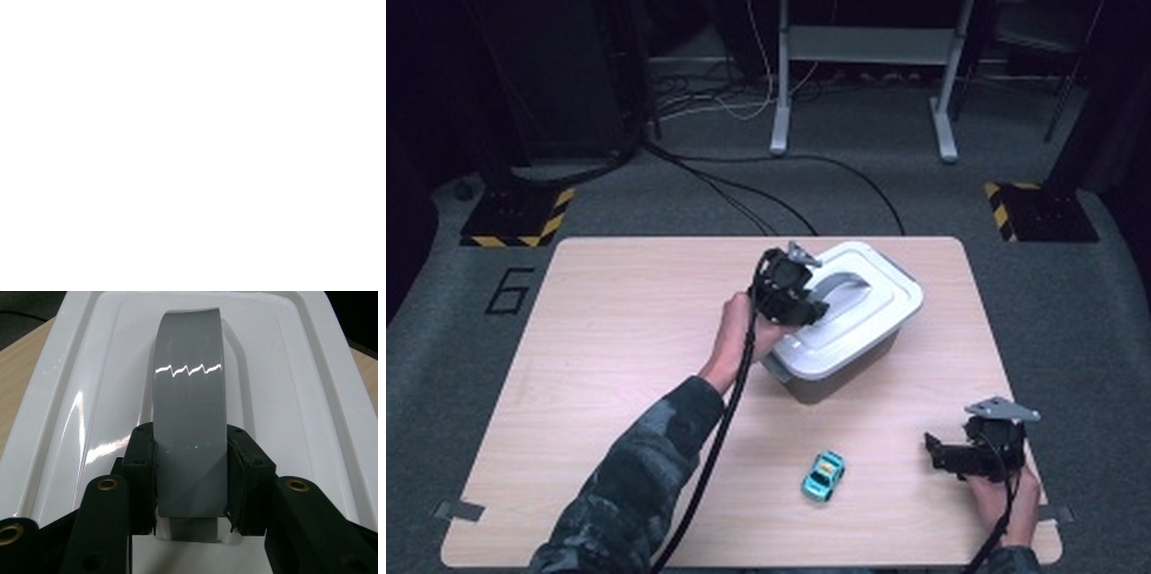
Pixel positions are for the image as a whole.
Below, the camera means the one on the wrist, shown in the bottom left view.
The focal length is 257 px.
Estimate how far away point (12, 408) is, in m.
0.281
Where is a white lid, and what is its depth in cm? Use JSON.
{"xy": [93, 403], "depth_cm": 19.8}
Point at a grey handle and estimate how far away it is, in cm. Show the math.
Pixel: (189, 390)
Edges: (152, 413), (226, 412)
Size in the image = sqrt((226 - 152)^2 + (413 - 412)^2) = 74 px
Physical size ≈ 2.7 cm
Depth = focal length * physical size / size in the image = 257 * 2.7 / 74 = 9.4 cm
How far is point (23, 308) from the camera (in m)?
1.346
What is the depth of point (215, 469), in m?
0.095
